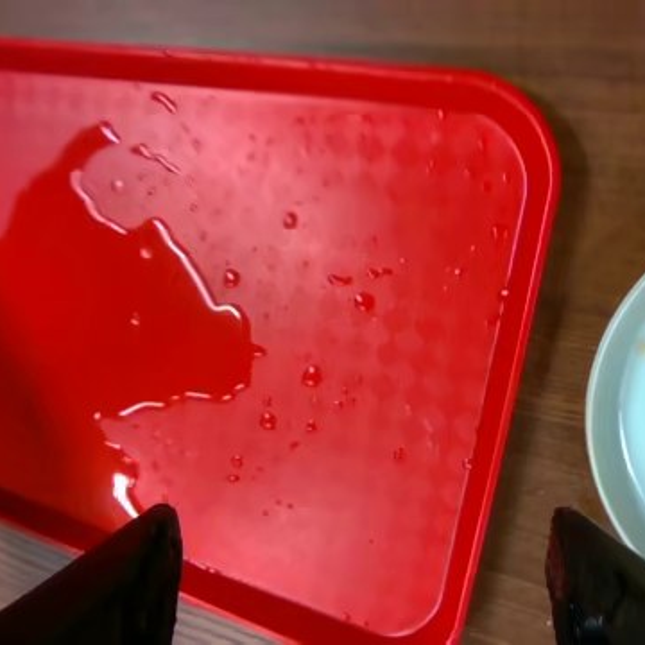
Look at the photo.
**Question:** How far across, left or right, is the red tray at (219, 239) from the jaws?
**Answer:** Centering the tool tip on the red tray at (219, 239) calls for a sideways translation of 80 mm to the left.

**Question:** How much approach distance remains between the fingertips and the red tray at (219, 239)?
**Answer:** Projected onto the approach axis, the distance from the fingertips to the red tray at (219, 239) comes to 231 mm.

